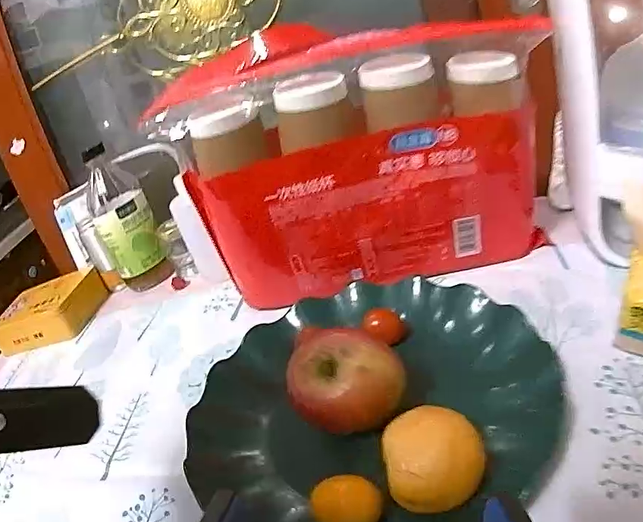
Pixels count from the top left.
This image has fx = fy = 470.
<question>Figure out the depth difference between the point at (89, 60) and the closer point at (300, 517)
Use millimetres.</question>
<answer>approx. 327 mm</answer>
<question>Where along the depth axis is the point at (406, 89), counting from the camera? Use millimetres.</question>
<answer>approx. 323 mm</answer>
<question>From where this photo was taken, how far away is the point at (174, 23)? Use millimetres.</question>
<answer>approx. 512 mm</answer>
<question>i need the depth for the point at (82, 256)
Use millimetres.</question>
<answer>approx. 631 mm</answer>
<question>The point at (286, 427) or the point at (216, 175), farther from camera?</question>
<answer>the point at (216, 175)</answer>
